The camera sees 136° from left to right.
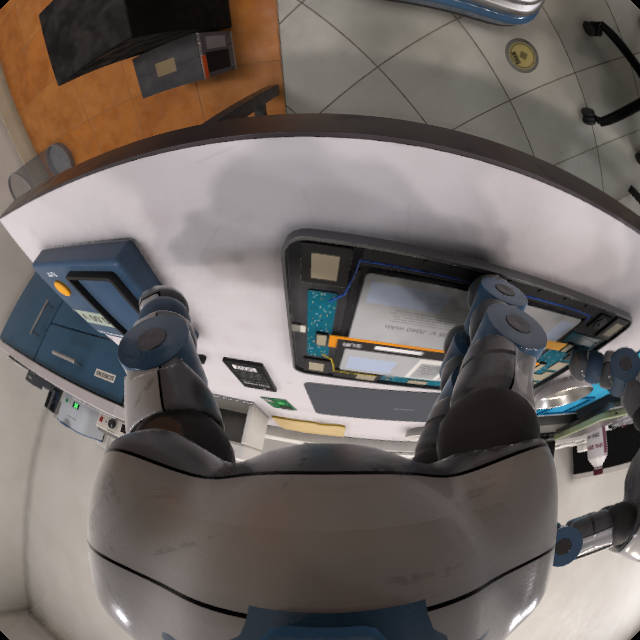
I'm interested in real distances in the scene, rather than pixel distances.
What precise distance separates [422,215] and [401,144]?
3.0cm

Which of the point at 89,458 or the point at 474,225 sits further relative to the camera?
the point at 89,458

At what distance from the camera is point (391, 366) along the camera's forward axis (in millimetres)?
197

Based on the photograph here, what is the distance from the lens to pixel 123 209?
103mm

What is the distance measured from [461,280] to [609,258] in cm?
8.9

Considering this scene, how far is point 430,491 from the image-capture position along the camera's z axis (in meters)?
0.03

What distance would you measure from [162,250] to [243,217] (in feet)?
0.20

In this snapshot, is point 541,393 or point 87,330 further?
point 87,330

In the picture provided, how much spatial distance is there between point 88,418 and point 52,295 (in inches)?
19.39

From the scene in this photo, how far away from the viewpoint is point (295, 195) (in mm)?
93

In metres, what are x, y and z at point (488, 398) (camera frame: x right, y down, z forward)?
(0.035, 0.016, 0.047)

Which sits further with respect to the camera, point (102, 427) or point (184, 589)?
point (102, 427)

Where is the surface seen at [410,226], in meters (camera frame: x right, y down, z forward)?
(0.035, -0.037, 0.097)

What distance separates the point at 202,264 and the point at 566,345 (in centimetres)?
24.5

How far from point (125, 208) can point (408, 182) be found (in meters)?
0.13

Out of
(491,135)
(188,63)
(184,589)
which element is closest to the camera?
(184,589)

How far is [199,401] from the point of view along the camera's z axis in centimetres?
6.2

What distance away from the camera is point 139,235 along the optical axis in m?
0.12

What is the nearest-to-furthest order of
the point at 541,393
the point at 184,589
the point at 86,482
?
the point at 184,589 < the point at 541,393 < the point at 86,482

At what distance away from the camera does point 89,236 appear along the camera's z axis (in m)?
0.12

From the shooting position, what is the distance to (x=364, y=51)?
1.471 ft

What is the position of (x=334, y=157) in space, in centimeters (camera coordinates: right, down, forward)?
(0.5, -5.4, 7.8)

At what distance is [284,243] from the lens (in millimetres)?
107
